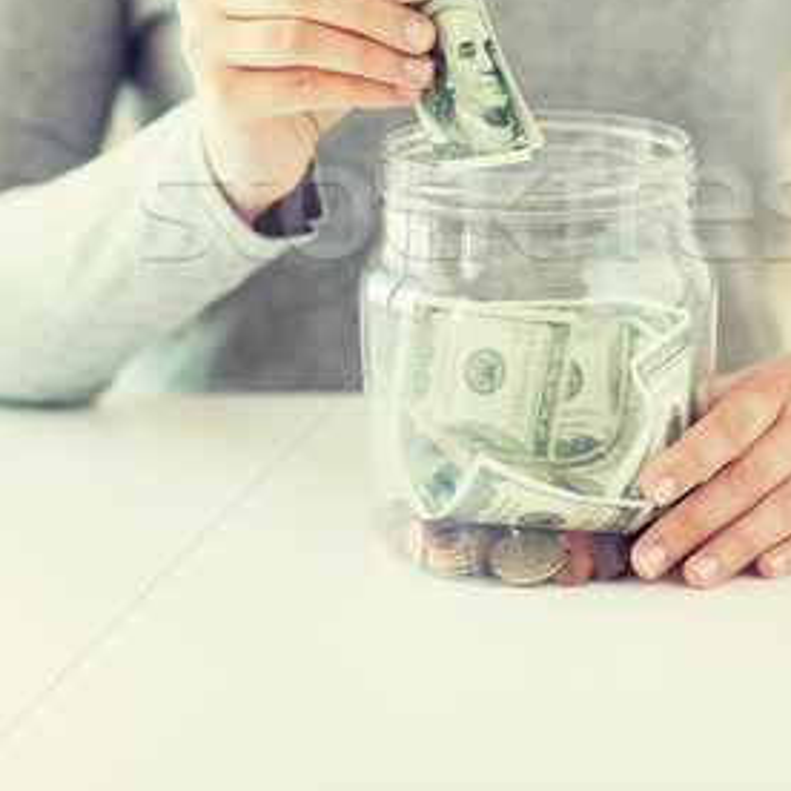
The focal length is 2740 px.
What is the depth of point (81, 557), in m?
0.941
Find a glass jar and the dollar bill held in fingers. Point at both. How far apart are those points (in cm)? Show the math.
Glass jar: pixel (534, 348), depth ≈ 89.4 cm
Dollar bill held in fingers: pixel (471, 84), depth ≈ 93.6 cm
Gap in the image plane ≈ 9.0 cm
Depth gap = 93.6 - 89.4 = 4.2 cm
Total distance = √(gap in the image plane² + depth gap²) = √(9.0² + 4.2²) = 9.9 cm
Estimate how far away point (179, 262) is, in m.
1.018
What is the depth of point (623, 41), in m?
1.187
